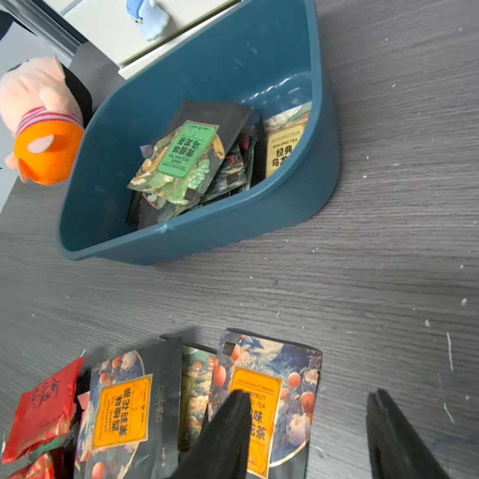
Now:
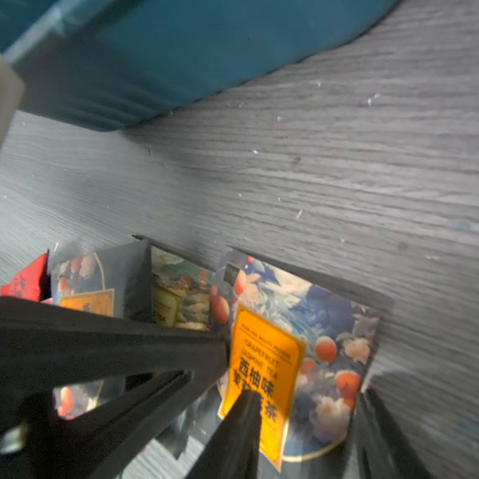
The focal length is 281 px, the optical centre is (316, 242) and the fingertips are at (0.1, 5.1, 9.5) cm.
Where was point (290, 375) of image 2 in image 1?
[273, 403]
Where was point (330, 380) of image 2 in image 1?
[298, 400]
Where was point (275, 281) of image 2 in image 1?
[260, 347]
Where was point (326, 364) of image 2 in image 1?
[295, 389]
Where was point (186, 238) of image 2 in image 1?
[202, 335]
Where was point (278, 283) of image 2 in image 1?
[262, 347]
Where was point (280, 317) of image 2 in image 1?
[265, 367]
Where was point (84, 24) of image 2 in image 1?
[177, 229]
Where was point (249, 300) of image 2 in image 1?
[243, 362]
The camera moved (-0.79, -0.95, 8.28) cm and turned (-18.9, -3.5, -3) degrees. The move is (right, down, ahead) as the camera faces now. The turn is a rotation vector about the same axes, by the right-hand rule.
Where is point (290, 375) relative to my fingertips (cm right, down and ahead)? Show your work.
Match in image 1: (273, 403)
Lens distortion: small, but non-square pixels can throw off triangulation
Depth ≈ 9.9 cm
Right of the camera ≈ -0.9 cm
Down from the camera ≈ 4.4 cm
Offset = (right, down, depth) - fingertips = (-0.9, 4.4, 9.9) - (0.1, 5.1, 9.5) = (-1.0, -0.7, 0.4) cm
If I closed now, would that point be between the fingertips? maybe
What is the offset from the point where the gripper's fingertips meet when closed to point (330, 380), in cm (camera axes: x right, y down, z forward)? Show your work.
Match in image 1: (298, 400)
Lens distortion: small, but non-square pixels can throw off triangulation
Depth ≈ 9.5 cm
Right of the camera ≈ 0.5 cm
Down from the camera ≈ 4.4 cm
Offset = (right, down, depth) - fingertips = (0.5, 4.4, 9.5) - (0.1, 5.1, 9.5) = (0.4, -0.7, 0.0) cm
If I closed now, would that point be between the fingertips? yes
